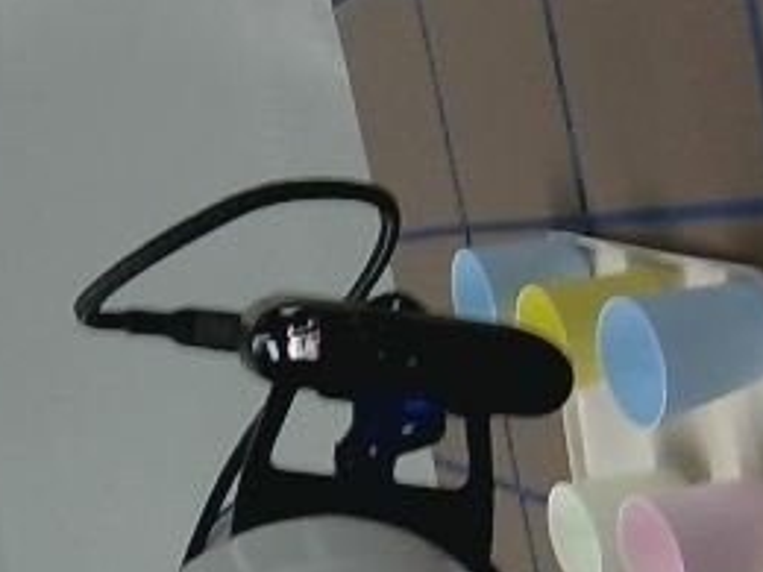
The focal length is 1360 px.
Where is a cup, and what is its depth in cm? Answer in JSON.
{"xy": [679, 350], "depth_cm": 73.9}
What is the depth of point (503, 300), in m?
0.94
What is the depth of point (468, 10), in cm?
105.5
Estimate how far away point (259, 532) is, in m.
0.28
